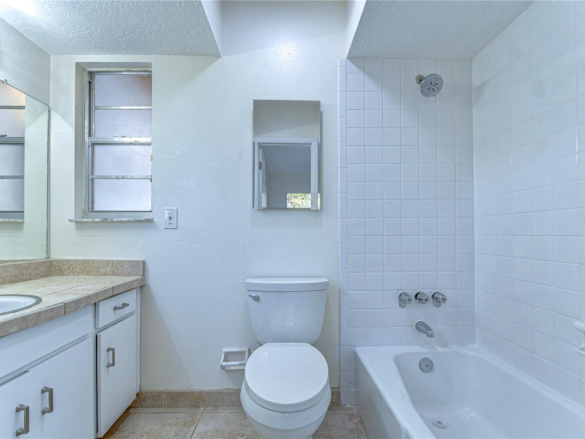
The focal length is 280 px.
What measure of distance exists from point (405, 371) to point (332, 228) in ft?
2.90

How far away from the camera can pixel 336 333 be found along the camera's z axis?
1.71 meters

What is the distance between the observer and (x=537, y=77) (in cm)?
127

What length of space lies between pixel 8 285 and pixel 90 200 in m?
0.60

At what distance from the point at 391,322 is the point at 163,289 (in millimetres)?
1380

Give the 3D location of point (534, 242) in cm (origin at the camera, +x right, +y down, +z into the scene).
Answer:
(110, 11, 129)

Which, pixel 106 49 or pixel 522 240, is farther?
pixel 106 49

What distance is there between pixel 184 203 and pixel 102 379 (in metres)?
0.95

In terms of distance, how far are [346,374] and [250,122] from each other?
1609 mm

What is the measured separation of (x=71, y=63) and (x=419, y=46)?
6.75 ft

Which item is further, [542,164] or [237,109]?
[237,109]

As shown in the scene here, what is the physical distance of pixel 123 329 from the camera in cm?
149

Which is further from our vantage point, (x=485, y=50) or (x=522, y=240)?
(x=485, y=50)

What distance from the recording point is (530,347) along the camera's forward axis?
1.30m

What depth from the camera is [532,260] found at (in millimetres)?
1297

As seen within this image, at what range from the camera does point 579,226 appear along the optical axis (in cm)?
109

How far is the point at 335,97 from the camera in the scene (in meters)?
1.72

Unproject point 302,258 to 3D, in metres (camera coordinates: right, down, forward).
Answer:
(0.06, 0.24, 1.70)

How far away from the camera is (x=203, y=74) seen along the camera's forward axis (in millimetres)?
1705

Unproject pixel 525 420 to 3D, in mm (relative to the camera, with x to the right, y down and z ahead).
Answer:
(1005, 869, 1220)

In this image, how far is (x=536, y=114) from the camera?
1274 mm
